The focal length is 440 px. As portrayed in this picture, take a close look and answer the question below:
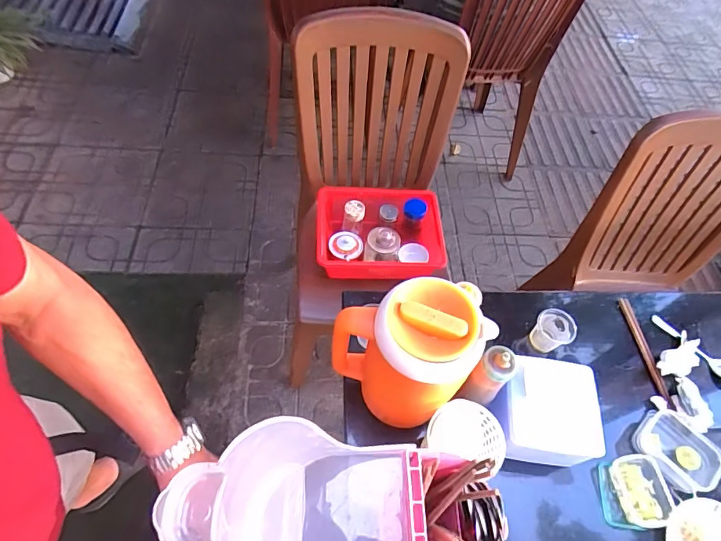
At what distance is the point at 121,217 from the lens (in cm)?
156.0

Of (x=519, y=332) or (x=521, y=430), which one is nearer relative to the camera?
(x=521, y=430)

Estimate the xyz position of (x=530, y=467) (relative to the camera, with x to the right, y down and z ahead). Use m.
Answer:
(0.258, 0.298, 0.652)

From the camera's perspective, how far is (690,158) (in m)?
0.88

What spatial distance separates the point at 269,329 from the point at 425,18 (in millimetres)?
965

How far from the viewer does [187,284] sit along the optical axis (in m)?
1.46

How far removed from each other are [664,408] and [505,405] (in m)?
0.28

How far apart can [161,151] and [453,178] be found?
1154 millimetres

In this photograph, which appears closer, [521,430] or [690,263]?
[521,430]

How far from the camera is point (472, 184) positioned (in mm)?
1856

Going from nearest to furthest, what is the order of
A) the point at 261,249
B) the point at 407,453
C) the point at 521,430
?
the point at 407,453 < the point at 521,430 < the point at 261,249

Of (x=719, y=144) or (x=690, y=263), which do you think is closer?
(x=719, y=144)

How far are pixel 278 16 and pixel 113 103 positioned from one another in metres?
0.74

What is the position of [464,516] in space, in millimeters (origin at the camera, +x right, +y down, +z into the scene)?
(110, 258, 455)

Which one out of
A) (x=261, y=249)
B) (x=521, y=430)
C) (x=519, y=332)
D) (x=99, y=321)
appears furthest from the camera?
(x=261, y=249)

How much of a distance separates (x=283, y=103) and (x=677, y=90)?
1936mm

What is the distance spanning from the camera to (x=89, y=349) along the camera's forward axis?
0.44 m

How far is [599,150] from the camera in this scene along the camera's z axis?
1942mm

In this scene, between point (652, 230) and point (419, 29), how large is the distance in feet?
2.32

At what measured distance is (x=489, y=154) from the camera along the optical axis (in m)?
1.91

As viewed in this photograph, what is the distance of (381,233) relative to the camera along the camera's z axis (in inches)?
40.14

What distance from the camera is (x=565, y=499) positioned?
62.5 cm

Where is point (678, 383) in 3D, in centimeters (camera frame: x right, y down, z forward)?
(52.8, 18.7, 70.6)
